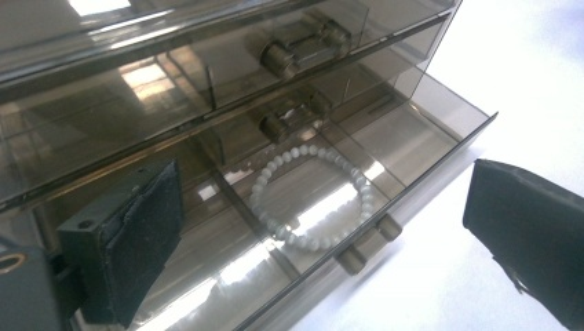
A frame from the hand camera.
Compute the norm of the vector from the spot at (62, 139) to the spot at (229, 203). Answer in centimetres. They're about 9.1 cm apart.
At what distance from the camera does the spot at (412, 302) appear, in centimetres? It's 14.0 cm away.
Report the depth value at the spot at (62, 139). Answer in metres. About 0.077 m.
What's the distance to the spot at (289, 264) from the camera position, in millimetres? Depth: 145 mm.
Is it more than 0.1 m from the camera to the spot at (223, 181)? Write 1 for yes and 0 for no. 1
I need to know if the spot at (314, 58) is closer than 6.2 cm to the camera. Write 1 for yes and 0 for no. 0
